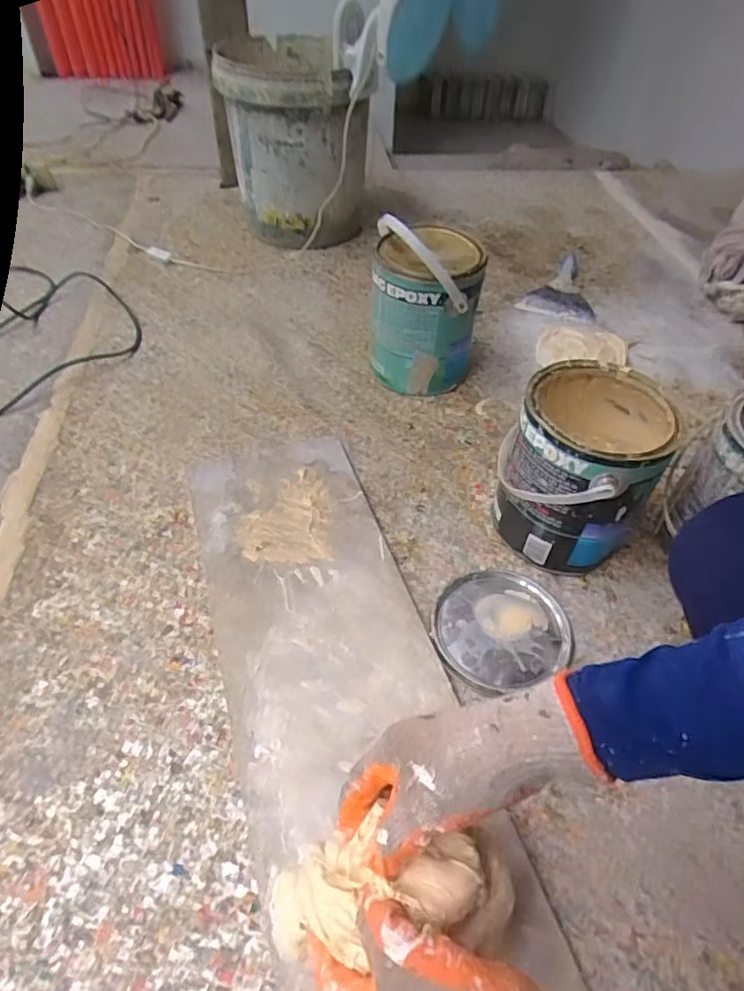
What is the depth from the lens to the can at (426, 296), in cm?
88.1
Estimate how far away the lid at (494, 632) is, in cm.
63.6
